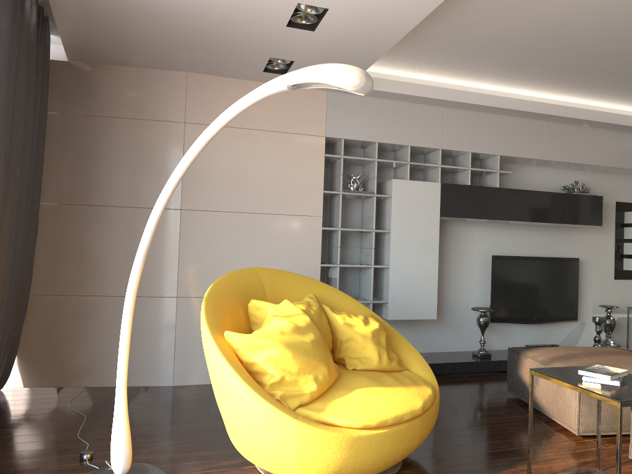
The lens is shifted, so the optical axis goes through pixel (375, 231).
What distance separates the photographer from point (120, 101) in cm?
425

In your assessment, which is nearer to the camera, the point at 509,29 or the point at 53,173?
the point at 509,29

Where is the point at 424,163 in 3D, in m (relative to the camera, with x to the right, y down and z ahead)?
(0.49, -0.68, 5.44)

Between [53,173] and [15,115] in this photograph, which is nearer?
[15,115]

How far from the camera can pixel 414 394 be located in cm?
282

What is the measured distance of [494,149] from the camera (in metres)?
5.32

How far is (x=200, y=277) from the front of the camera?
14.3ft

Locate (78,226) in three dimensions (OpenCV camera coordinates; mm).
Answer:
(-2283, -42, 4174)

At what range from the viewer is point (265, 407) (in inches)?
88.1

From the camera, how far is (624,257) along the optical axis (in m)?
6.34

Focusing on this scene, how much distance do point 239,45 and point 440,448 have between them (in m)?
2.91

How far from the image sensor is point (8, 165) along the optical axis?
3060mm

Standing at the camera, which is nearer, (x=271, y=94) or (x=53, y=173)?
(x=271, y=94)

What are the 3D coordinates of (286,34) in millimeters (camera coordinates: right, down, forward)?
(-574, -1271, 3508)

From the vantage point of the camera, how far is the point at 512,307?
18.5 ft

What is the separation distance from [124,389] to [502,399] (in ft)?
9.20

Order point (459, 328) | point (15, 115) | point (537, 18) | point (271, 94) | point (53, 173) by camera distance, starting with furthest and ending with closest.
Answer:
1. point (459, 328)
2. point (53, 173)
3. point (537, 18)
4. point (15, 115)
5. point (271, 94)

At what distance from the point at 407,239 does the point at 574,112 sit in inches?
84.6

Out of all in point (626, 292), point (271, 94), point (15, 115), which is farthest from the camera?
point (626, 292)

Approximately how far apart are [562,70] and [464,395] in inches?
110

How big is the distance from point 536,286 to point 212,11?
4144 mm

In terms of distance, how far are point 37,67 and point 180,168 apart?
212 centimetres

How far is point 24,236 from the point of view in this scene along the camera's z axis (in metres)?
3.63
